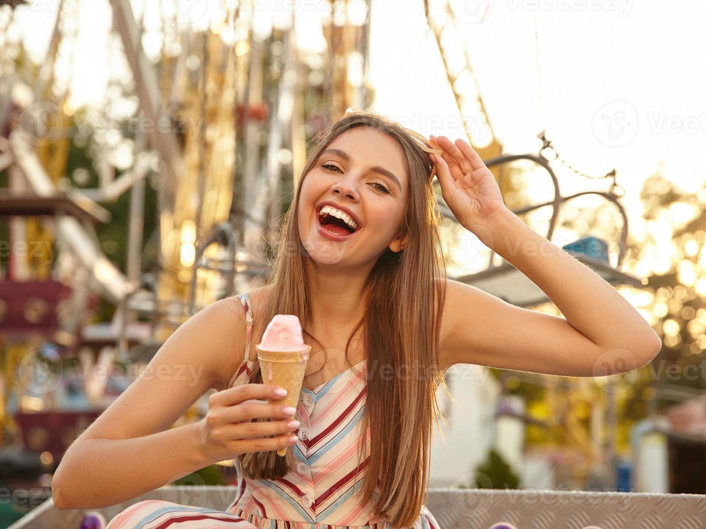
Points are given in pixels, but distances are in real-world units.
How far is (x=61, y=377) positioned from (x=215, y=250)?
14.9 ft

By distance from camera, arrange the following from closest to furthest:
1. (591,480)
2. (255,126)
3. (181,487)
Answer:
(181,487) → (255,126) → (591,480)

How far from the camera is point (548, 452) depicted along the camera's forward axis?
28074 millimetres

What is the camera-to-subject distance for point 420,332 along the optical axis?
234 cm

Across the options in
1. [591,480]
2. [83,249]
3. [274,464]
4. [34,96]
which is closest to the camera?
[274,464]

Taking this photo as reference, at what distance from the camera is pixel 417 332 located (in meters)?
2.33

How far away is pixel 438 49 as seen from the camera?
8.35 m

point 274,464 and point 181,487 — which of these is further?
point 181,487

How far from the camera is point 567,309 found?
2282mm

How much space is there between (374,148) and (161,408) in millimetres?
927

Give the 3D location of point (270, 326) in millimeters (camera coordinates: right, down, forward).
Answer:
(-167, 126, 1660)

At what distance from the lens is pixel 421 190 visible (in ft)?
7.92

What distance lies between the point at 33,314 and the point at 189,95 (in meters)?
4.19

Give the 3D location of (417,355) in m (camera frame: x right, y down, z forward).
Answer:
(0.19, 0.26, 2.32)

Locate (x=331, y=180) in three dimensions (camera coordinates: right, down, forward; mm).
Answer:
(-58, -233, 2255)

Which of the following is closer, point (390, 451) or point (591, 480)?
point (390, 451)

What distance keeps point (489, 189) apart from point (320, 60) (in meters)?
27.5

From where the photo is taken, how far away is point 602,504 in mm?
2848

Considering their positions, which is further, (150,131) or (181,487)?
(150,131)

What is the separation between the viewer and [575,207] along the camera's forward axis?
14.3 meters

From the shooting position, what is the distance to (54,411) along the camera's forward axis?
296 inches

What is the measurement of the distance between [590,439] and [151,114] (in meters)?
17.3

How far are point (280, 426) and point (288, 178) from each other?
19264 mm
